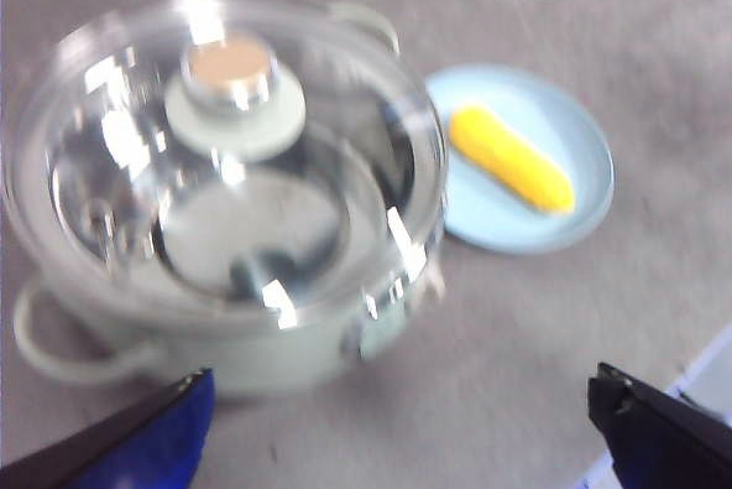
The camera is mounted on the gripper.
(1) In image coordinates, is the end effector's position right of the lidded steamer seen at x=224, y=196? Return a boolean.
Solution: true
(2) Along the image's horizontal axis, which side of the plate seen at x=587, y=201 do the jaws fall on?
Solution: left
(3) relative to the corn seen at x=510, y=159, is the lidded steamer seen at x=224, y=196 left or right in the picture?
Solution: left
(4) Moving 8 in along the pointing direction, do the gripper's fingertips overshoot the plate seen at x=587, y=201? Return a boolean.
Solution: false
